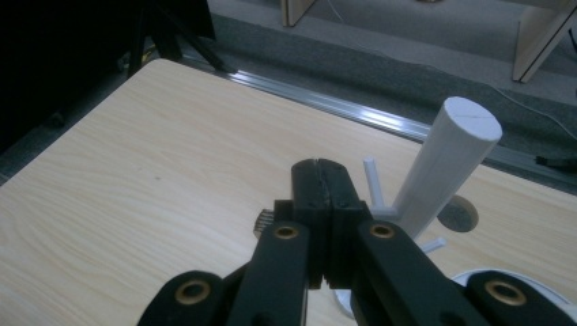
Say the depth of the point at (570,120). It's about 1.103m away.
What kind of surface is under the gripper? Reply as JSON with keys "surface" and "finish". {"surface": "table", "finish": "light wood grain"}
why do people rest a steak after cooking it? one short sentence Resting lets the juices settle so less runs out when you cut it.
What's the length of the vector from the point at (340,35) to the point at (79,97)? About 1.365m.
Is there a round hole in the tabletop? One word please Yes
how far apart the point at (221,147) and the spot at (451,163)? Around 0.356m.
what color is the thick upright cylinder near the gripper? white
